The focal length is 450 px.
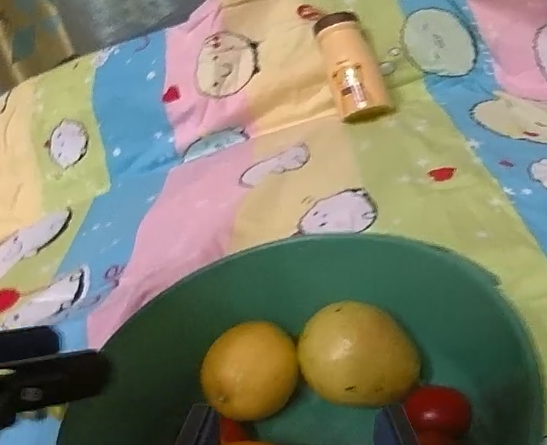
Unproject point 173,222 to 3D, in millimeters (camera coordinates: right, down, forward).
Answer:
(-103, -2, 463)

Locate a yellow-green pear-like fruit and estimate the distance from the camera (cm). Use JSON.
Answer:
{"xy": [357, 353], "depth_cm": 21.2}

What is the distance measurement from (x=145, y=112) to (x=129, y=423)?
0.516 meters

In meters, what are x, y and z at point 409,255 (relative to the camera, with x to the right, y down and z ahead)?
(0.068, 0.016, 0.219)

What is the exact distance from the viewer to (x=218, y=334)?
258 millimetres

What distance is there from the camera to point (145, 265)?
416mm

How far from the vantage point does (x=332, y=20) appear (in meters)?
0.541

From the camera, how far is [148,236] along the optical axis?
1.493ft

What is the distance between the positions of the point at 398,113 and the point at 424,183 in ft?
0.600

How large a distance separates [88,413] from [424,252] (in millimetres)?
184

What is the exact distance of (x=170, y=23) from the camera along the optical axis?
671 millimetres

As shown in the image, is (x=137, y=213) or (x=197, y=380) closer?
(x=197, y=380)

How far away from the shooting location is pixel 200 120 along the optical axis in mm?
627

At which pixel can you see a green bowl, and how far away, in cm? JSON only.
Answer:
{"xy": [492, 326], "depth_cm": 17.3}

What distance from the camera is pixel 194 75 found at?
61.7 cm

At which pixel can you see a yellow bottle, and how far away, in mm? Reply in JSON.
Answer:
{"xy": [349, 72], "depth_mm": 533}

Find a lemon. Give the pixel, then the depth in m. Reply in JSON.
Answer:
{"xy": [247, 369], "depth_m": 0.224}

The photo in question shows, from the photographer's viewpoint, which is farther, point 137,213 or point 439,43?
point 439,43

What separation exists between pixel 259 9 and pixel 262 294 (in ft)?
1.606

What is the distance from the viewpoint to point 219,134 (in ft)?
2.111

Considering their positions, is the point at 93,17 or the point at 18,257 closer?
the point at 18,257
